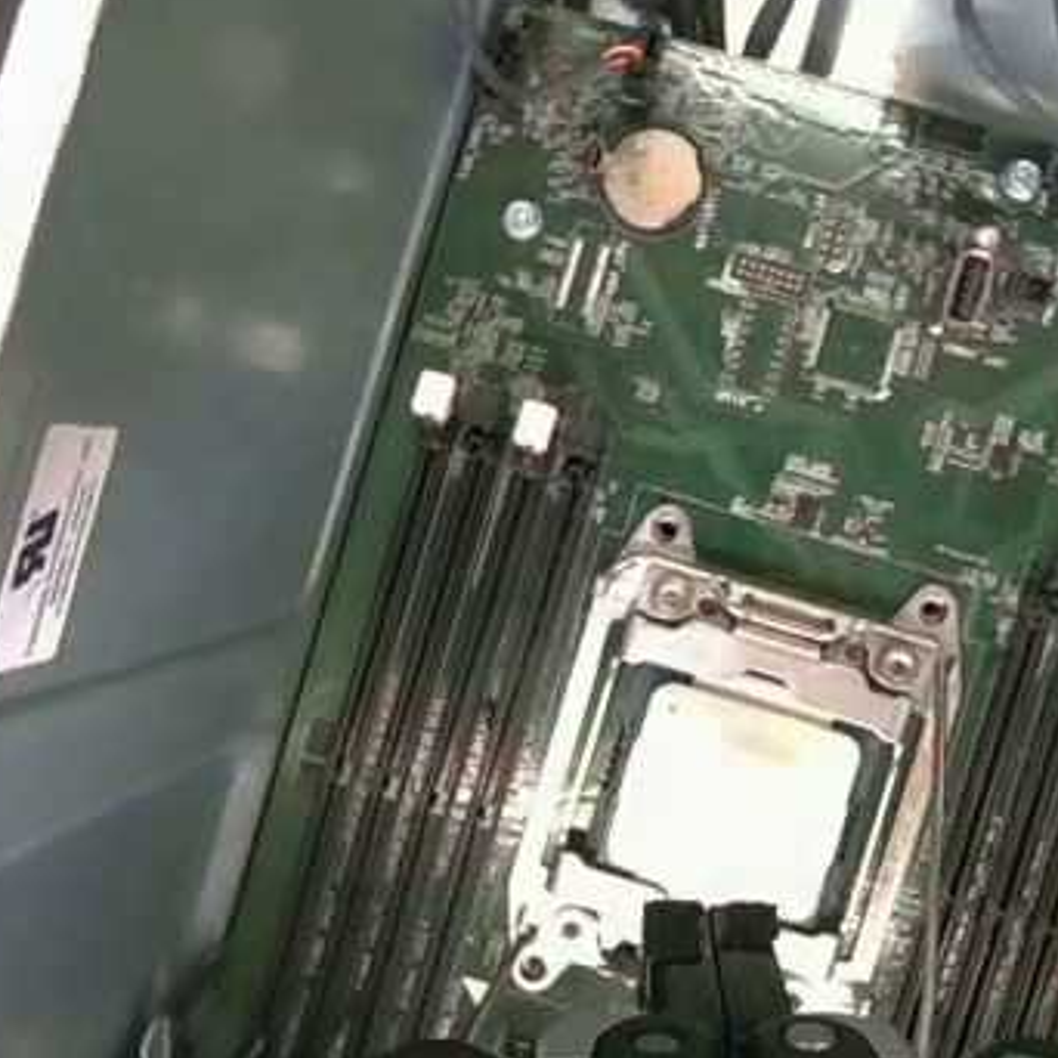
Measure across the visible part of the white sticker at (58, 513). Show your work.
True span: about 3.1 cm
Edge pixels: (12, 673), (85, 424)
Span in pixels = sqrt((85 - 12)^2 + (673 - 424)^2) = 259 px
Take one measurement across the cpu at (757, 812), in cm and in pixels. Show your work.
True span: about 4.4 cm
Edge pixels: (621, 769), (840, 839)
Span in pixels = sqrt((840 - 621)^2 + (839 - 769)^2) = 230 px
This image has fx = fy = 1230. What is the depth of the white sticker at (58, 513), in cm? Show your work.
Depth = focal length * true span / span in pixels = 1230 * 3.1 / 259 = 14.7 cm
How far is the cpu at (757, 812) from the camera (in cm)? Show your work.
Depth = focal length * true span / span in pixels = 1230 * 4.4 / 230 = 23.5 cm
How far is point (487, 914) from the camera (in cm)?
25.0
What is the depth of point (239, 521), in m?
0.200
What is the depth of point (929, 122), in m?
0.242
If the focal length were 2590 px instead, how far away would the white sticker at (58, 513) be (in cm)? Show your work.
Depth = focal length * true span / span in pixels = 2590 * 3.1 / 259 = 31.0 cm
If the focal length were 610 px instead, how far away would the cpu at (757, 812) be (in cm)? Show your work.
Depth = focal length * true span / span in pixels = 610 * 4.4 / 230 = 11.7 cm
